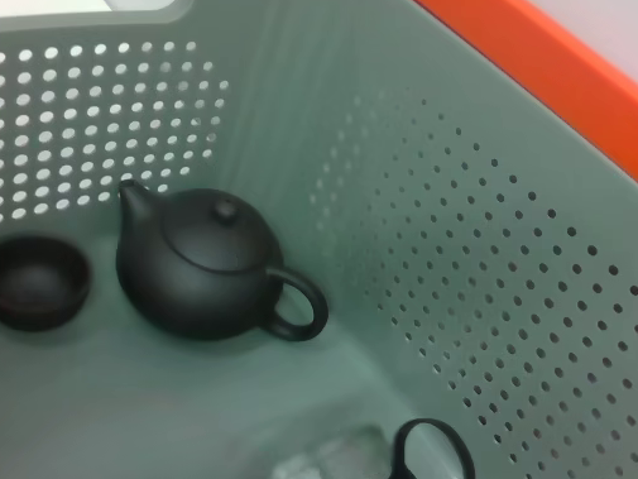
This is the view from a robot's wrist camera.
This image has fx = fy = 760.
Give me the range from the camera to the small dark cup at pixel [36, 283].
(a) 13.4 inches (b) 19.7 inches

(a) 13.4 inches

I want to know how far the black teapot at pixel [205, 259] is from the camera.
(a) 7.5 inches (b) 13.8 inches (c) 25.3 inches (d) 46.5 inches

(b) 13.8 inches

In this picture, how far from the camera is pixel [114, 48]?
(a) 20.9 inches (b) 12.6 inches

(b) 12.6 inches

